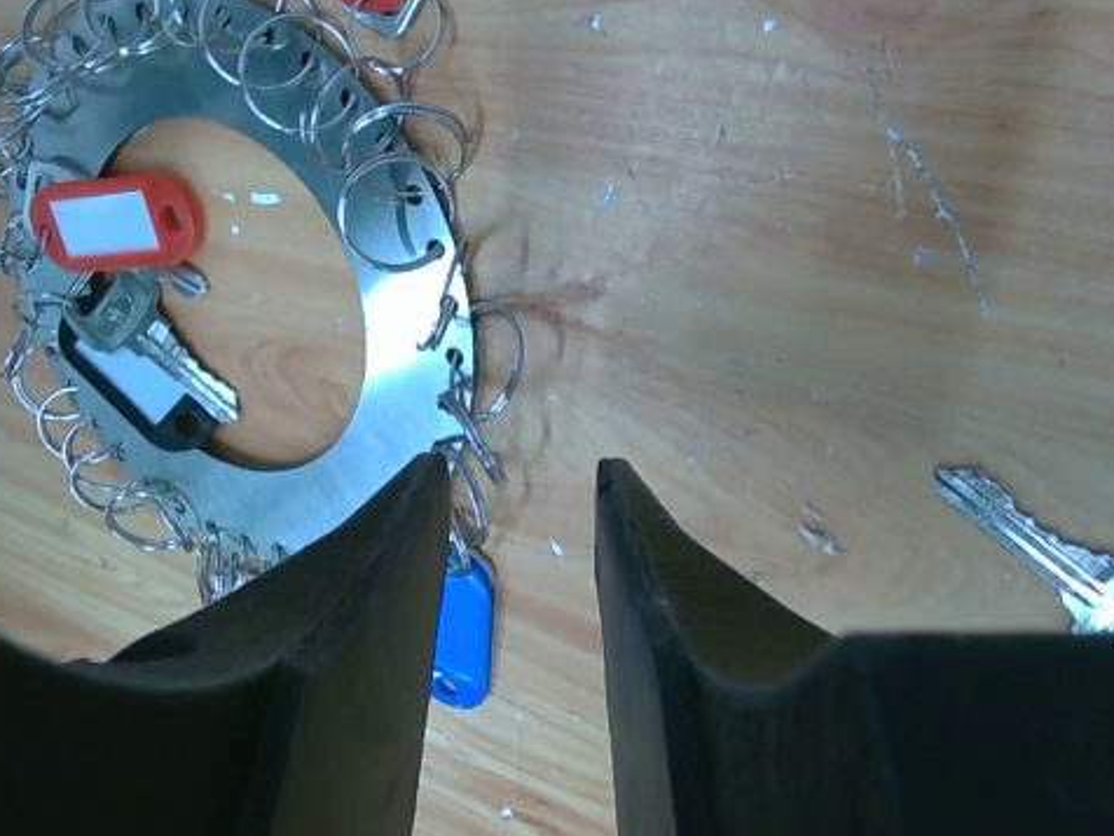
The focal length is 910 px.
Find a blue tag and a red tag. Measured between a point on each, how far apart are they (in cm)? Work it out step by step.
Blue tag: pixel (464, 631), depth: about 21.6 cm
Red tag: pixel (136, 221), depth: about 21.3 cm
Difference across the image: about 12.4 cm
Depth difference = 21.6 - 21.3 = 0.3 cm
Total distance = sqrt(difference across the image^2 + depth difference^2) = sqrt(12.4^2 + 0.3^2) = 12.4 cm
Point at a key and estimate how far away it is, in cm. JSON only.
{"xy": [1110, 600], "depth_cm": 14.9}
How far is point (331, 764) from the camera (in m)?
0.074
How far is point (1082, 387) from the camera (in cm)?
14.0
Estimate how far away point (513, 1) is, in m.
0.160
